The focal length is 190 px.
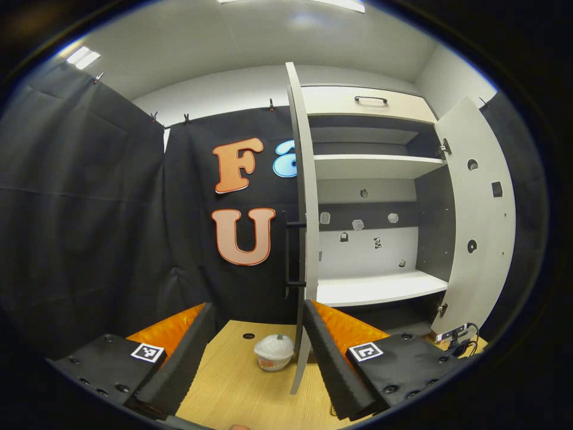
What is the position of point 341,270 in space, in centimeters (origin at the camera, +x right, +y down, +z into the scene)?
(24.1, 26.5, 76.9)

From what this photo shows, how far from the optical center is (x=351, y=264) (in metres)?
0.77

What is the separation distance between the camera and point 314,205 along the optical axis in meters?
0.25

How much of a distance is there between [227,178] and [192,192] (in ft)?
0.74

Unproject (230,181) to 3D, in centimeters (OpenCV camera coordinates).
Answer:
(-29.2, -19.9, 95.4)

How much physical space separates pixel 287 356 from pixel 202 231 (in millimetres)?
805

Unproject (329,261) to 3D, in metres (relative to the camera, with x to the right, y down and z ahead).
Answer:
(0.187, 0.222, 0.773)

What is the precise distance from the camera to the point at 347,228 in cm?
77.1

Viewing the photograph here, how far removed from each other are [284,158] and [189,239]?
28.01 inches

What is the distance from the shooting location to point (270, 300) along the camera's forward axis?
36.06 inches

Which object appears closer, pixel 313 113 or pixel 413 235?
pixel 313 113

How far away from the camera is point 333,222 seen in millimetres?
775

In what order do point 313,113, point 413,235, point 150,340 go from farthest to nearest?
point 413,235
point 313,113
point 150,340

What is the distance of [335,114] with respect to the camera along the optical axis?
53.8 cm

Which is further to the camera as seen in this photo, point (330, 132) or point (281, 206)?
point (281, 206)

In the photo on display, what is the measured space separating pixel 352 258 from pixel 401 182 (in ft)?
1.48

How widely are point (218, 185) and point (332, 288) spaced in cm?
78.7

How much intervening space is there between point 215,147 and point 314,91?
2.230 feet

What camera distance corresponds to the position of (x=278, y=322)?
91.0 cm

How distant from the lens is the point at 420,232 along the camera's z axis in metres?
0.71

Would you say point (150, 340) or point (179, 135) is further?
point (179, 135)

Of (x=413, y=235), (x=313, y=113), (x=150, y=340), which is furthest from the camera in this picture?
(x=413, y=235)

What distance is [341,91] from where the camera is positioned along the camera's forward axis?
53.5 centimetres
